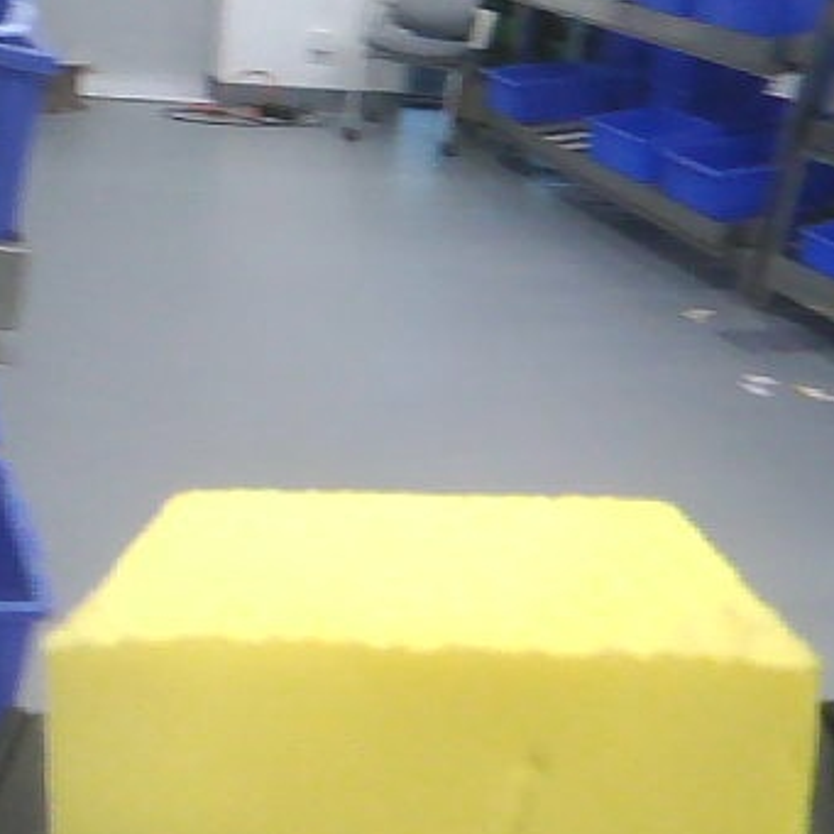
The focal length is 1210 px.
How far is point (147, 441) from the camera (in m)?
2.646
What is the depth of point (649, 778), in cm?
8.0
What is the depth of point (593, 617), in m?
0.082
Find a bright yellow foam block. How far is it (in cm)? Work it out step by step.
Location: (431, 778)
Opposite edges: (52, 788), (810, 788)
Size in the image = 810 - 52 = 758 px
Actual size ≈ 5.1 cm
Depth = focal length * actual size / size in the image = 1210 * 5.1 / 758 = 8.1 cm
